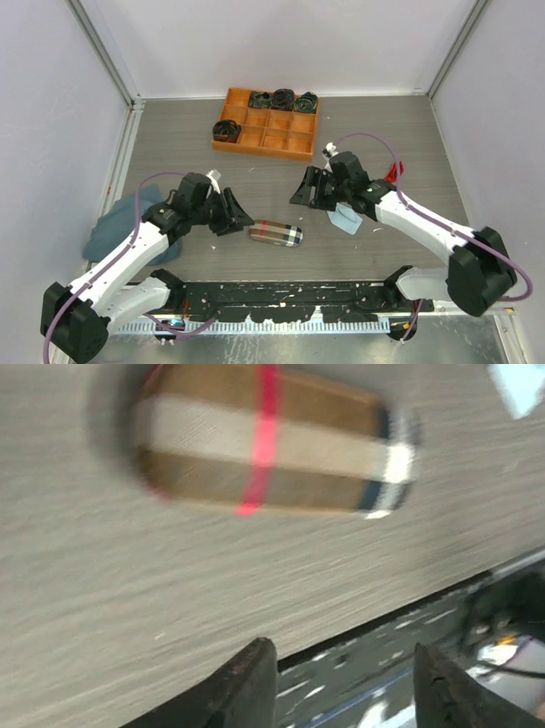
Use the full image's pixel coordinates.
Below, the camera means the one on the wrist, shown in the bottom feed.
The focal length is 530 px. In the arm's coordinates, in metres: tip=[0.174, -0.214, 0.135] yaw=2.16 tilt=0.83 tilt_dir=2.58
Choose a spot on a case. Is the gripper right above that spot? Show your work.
Case: pixel (267, 435)
Spot straight below the gripper: (137, 516)
Error right in the picture ≈ 0.043 m
Error up in the picture ≈ 0.034 m
Picture right, in the arm's axes = (cos(yaw), sin(yaw)) = (cos(2.16), sin(2.16)) = (-0.556, 0.831)
Picture up, in the arm's axes = (-sin(yaw), cos(yaw)) = (-0.831, -0.556)
Move = error right * picture right + error up * picture up = 0.043 * (-0.556, 0.831) + 0.034 * (-0.831, -0.556) = (-0.052, 0.017) m
Target = tip + move = (0.174, -0.214) + (-0.052, 0.017) = (0.122, -0.197) m
Distance to move = sqrt((-0.052)^2 + 0.017^2) = 0.055 m
Lined up (within 0.02 m)? 0.055 >= 0.02, so no
